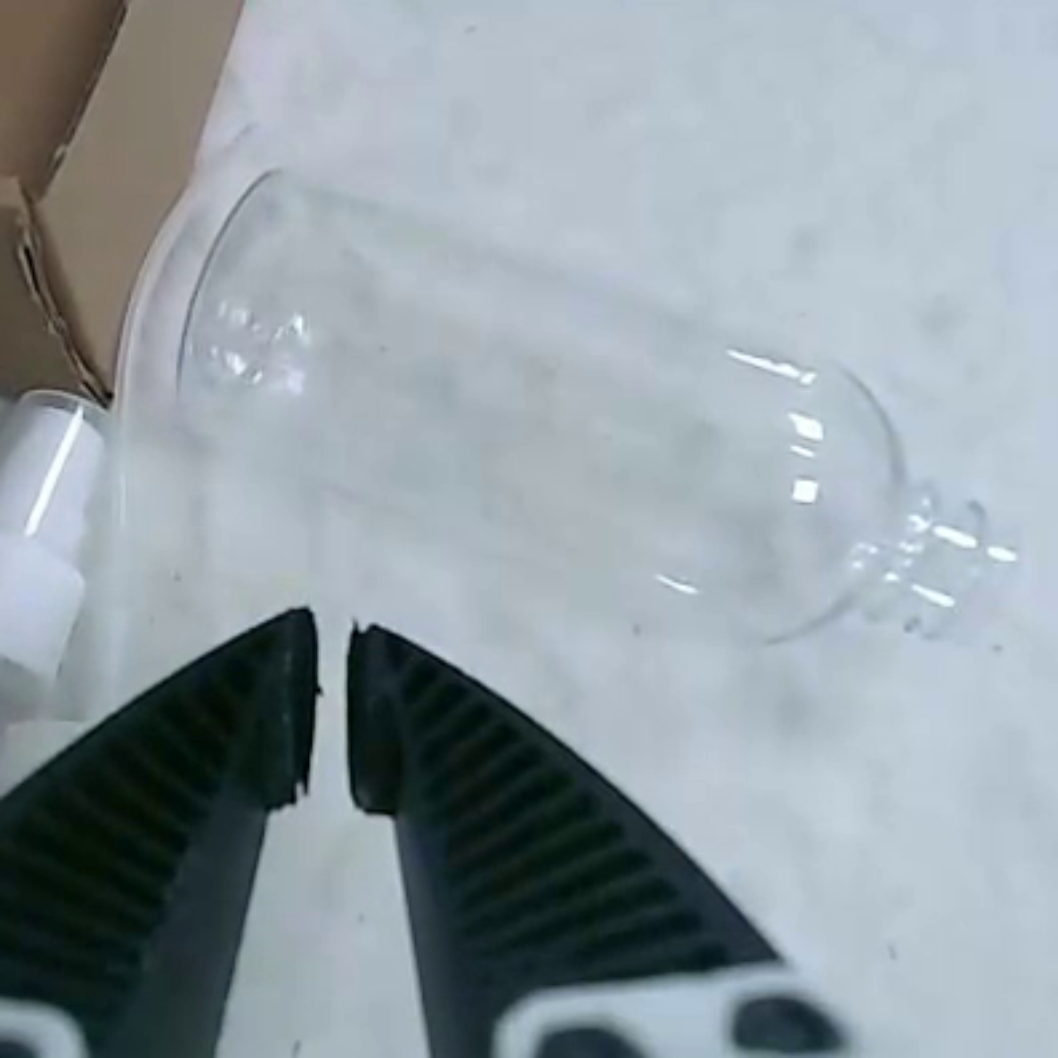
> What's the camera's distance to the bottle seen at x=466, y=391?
19.5 cm
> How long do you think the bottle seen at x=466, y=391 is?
13.2 cm
